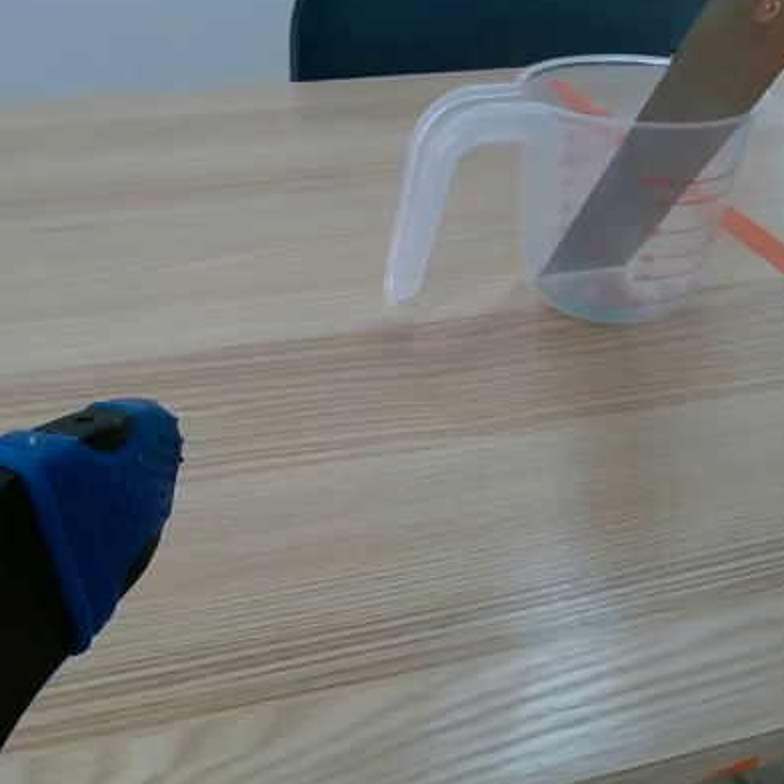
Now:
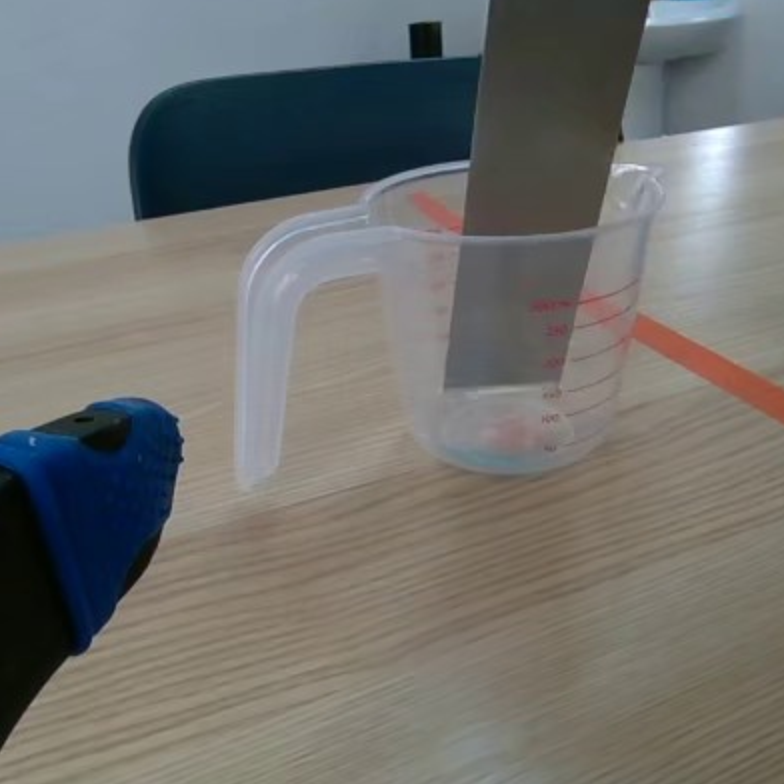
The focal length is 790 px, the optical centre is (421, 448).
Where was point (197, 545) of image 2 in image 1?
[351, 340]
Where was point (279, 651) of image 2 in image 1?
[411, 415]
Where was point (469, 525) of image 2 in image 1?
[562, 354]
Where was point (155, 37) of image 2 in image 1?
out of view
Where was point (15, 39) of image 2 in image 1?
out of view
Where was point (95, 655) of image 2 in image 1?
[278, 400]
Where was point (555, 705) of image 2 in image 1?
[608, 474]
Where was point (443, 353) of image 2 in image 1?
[563, 212]
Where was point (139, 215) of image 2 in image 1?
[294, 76]
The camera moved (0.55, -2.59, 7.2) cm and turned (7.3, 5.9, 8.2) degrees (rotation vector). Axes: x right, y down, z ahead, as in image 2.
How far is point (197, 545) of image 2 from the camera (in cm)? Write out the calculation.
Match in image 1: (351, 340)
Lens distortion: small
With the camera's turn undone = (351, 340) rotated by (-7.3, -5.9, -8.2) degrees = (261, 457)
Parallax in y = 457 - 545 = -88 px
Pixels from centre = 457 - 448 = 9 px
Depth = (focal length · move down - pixels from centre · move ahead) / parallax = (790 · (-2.59) - 9 · 7.2) / (-88) = (-2046.1 - 64.8) / (-88) = -2110.9 / (-88) = 24.0 cm
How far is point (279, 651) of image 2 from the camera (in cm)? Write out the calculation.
Match in image 1: (411, 415)
Lens distortion: small
With the camera's turn undone = (411, 415) rotated by (-7.3, -5.9, -8.2) degrees = (332, 523)
Parallax in y = 523 - 651 = -128 px
Pixels from centre = 523 - 448 = 75 px
Depth = (focal length · move down - pixels from centre · move ahead) / parallax = (790 · (-2.59) - 75 · 7.2) / (-128) = (-2046.1 - 540) / (-128) = -2586.1 / (-128) = 20.2 cm
